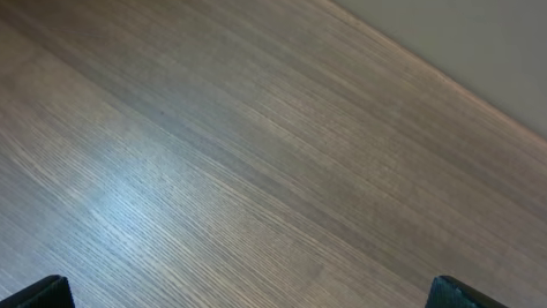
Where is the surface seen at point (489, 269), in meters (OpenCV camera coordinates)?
(0.213, 0.114, 0.375)

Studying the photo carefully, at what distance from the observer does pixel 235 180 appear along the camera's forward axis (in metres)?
0.37

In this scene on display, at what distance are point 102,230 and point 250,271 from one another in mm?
139

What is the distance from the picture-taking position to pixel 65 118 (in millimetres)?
364

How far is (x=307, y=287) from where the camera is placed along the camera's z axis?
0.34m

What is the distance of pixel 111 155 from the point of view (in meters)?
0.36

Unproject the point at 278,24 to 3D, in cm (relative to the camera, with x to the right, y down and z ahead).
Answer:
(0.6, -15.6, 45.5)

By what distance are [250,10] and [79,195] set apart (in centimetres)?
28.7

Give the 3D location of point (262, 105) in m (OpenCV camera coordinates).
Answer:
(-0.012, -0.052, 0.406)

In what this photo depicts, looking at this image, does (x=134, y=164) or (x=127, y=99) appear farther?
(x=127, y=99)

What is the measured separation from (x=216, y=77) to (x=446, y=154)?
0.872 feet

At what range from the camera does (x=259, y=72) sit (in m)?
0.42

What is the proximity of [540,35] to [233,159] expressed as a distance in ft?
1.05

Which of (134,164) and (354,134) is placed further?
(354,134)

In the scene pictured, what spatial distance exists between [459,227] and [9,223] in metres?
0.43

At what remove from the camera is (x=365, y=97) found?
0.43 metres

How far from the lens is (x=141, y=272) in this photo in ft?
1.05

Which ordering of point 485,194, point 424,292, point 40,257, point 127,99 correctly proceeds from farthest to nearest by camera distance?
point 485,194 → point 127,99 → point 424,292 → point 40,257

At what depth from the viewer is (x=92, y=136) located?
1.184 ft

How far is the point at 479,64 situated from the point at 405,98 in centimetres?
8.8

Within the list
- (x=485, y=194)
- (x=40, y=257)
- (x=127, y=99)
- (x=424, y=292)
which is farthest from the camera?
(x=485, y=194)

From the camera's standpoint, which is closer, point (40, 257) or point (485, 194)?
point (40, 257)

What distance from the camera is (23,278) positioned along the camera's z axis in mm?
302
